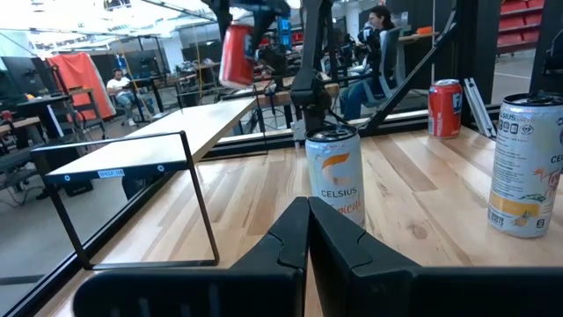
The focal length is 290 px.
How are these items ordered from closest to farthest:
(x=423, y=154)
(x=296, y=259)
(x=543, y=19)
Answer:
1. (x=296, y=259)
2. (x=423, y=154)
3. (x=543, y=19)

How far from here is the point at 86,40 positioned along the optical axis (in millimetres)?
3942

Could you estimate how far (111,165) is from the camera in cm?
34.5

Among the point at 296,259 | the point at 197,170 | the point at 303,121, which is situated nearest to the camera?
the point at 296,259

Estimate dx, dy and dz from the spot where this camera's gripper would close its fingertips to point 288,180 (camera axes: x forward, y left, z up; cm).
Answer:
(46.4, -0.1, -2.1)

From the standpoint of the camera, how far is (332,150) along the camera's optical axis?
0.28 meters

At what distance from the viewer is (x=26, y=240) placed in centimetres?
233.5

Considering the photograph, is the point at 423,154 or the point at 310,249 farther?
the point at 423,154

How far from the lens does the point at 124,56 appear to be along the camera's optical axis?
3.98 meters

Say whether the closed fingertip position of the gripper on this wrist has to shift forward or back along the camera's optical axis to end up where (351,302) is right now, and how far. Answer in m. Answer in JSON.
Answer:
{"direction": "back", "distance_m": 0.050}

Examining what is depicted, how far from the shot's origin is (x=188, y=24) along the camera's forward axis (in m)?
3.85

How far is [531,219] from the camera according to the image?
31.2 cm

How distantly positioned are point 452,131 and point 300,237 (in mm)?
693

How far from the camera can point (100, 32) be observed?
3907 millimetres

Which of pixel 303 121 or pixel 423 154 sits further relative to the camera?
pixel 303 121

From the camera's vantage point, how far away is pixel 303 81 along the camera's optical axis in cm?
70.4

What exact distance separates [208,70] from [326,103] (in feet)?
11.75

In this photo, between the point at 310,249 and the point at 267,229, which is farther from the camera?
the point at 267,229

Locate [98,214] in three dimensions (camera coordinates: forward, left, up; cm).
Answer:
(259.5, 169.5, -49.1)

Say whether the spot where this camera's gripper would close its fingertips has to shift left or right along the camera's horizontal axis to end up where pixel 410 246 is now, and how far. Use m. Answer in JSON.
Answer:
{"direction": "right", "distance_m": 0.144}

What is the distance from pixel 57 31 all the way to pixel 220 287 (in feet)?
16.99

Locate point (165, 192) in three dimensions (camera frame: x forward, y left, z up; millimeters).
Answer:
(617, 255, -68)

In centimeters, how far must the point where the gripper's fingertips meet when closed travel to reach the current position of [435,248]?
29.4

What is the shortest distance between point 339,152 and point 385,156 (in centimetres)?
36.3

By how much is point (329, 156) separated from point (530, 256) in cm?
24.3

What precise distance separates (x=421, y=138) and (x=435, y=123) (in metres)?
0.04

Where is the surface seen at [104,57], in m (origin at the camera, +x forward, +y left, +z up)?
(3.955, 2.512, 1.448)
